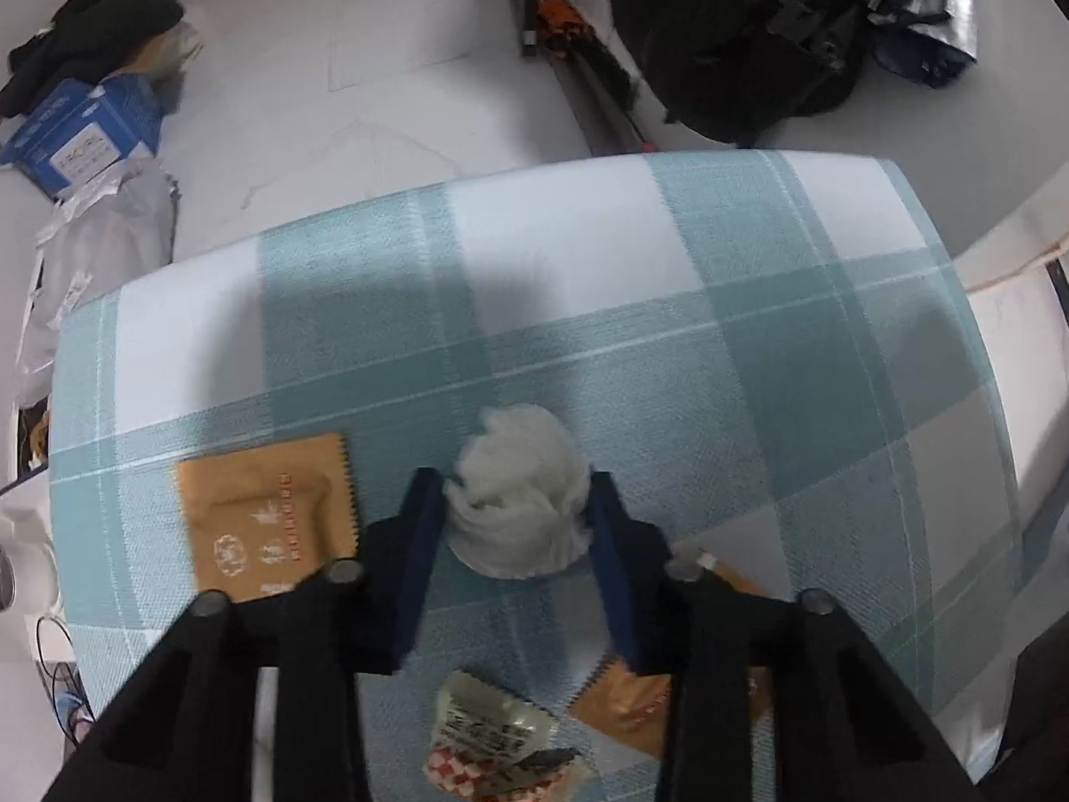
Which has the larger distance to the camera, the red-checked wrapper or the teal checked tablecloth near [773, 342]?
the teal checked tablecloth

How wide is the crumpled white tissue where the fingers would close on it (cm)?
roughly 3.4 centimetres

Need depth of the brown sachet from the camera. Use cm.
roughly 11.9 centimetres

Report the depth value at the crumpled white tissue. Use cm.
roughly 10.3 centimetres

